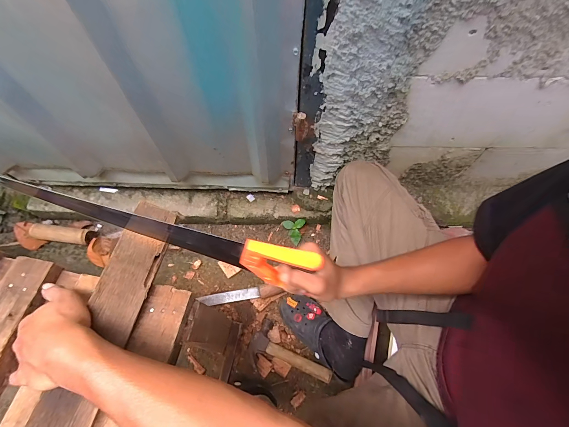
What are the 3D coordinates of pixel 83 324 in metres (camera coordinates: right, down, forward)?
(-0.217, 0.120, 0.296)

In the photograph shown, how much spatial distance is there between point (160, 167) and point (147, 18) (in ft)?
1.302

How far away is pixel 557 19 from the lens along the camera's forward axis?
42.8 cm

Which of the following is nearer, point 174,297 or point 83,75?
point 174,297

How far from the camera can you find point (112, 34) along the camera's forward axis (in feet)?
1.425

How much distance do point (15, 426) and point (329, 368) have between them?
546 mm

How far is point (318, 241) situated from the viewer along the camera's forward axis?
0.880 meters

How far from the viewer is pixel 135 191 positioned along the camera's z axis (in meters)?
0.878

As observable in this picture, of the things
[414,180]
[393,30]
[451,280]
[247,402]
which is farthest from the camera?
[414,180]

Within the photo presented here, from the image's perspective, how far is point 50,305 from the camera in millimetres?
309

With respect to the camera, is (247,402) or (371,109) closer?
(247,402)

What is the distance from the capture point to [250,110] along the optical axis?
0.560 meters

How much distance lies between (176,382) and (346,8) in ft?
1.700

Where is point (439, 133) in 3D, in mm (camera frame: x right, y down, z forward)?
(367, -189, 653)

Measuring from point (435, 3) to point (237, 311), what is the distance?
779 millimetres

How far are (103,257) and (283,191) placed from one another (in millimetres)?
591

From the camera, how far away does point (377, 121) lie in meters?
0.611

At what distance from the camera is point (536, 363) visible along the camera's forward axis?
0.763 feet

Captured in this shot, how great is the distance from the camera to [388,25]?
43.0 cm

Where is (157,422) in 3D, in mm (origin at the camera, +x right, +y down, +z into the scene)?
(-102, 167, 217)

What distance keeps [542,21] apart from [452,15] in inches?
5.62

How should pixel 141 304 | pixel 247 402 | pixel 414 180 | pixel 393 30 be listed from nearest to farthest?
pixel 247 402 → pixel 141 304 → pixel 393 30 → pixel 414 180

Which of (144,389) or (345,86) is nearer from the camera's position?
(144,389)
